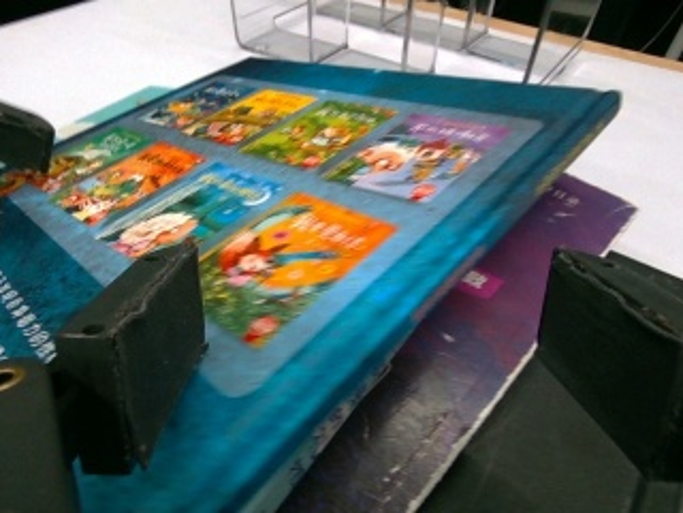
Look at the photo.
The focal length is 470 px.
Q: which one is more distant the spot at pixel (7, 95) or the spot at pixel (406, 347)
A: The spot at pixel (7, 95)
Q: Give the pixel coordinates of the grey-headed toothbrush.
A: Not in frame
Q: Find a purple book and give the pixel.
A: (523, 244)
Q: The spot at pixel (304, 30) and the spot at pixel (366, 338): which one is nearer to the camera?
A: The spot at pixel (366, 338)
